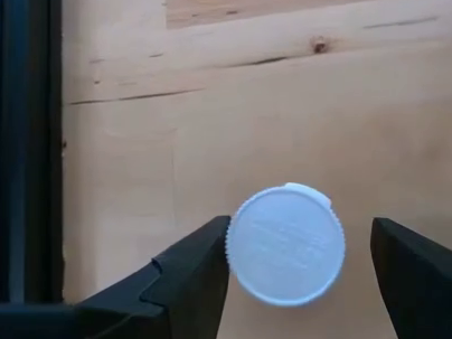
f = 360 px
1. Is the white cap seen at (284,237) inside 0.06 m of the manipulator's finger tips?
Yes.
